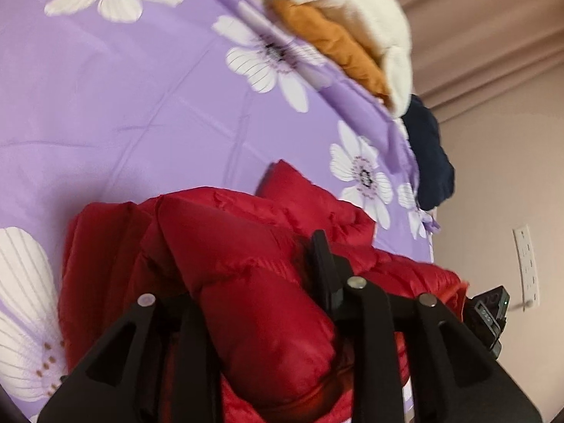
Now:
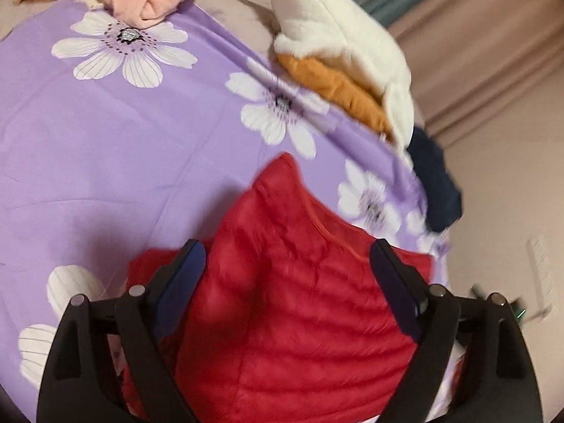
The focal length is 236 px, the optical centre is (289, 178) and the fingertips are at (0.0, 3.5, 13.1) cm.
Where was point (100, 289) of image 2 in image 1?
[41, 255]
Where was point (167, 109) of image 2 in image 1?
[143, 44]
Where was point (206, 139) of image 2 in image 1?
[183, 76]
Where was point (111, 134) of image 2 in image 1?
[73, 68]
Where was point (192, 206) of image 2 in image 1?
[159, 151]
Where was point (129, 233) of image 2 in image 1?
[80, 184]
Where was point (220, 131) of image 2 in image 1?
[201, 70]
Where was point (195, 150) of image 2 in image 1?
[170, 89]
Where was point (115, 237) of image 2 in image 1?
[63, 189]
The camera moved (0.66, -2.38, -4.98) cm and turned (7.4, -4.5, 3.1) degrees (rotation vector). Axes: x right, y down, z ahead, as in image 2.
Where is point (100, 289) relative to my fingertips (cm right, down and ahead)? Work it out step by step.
Match in image 1: (41, 255)
Lens distortion: too large to triangulate
Depth ≈ 14.3 cm
Right of the camera ≈ -16.9 cm
Down from the camera ≈ 9.9 cm
Offset = (right, down, depth) - fingertips = (-16.9, 9.9, 14.3) - (0.0, 3.5, 13.1) = (-16.9, 6.4, 1.2) cm
Is that point where the fingertips would close? no
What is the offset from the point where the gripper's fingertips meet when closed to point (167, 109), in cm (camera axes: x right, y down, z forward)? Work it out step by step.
Match in image 1: (143, 44)
Lens distortion: too large to triangulate
Depth ≈ 28.0 cm
Right of the camera ≈ -16.5 cm
Down from the camera ≈ -9.3 cm
Offset = (right, down, depth) - fingertips = (-16.5, -9.3, 28.0) - (0.0, 3.5, 13.1) = (-16.5, -12.8, 14.9) cm
Is that point where the fingertips would close? no
